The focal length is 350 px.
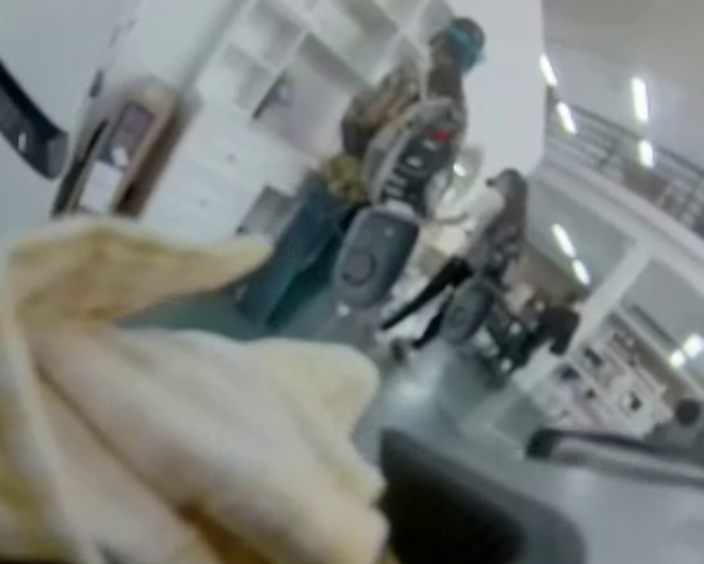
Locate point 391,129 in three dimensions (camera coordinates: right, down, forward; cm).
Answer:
(15.0, -53.6, 118.9)

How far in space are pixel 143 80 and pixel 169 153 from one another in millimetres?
509

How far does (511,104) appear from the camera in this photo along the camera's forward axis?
2.473m

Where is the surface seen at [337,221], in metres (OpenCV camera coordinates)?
(-0.054, -0.245, 1.402)

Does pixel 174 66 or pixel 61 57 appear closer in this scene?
pixel 61 57

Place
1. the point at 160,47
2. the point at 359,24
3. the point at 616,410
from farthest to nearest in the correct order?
the point at 616,410 → the point at 359,24 → the point at 160,47

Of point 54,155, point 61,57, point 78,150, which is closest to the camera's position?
point 61,57

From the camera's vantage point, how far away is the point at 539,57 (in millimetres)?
2320

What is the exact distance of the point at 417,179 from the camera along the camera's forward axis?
1250 mm

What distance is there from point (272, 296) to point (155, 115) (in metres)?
0.884

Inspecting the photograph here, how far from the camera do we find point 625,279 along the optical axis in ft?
12.472

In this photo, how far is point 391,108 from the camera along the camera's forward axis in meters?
1.199

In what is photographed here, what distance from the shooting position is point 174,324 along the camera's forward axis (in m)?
1.261

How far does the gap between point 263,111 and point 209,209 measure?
660mm

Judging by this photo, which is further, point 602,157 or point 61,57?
point 602,157

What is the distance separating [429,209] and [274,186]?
636mm

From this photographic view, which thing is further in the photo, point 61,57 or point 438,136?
point 438,136

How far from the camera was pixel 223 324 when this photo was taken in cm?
145.5

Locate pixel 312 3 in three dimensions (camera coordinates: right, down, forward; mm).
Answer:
(-141, -1224, 1286)

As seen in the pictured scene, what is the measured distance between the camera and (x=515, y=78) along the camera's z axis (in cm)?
233.9

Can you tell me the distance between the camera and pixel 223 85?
4.634 ft

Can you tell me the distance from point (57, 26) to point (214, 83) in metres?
1.206

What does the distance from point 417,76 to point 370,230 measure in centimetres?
61.3
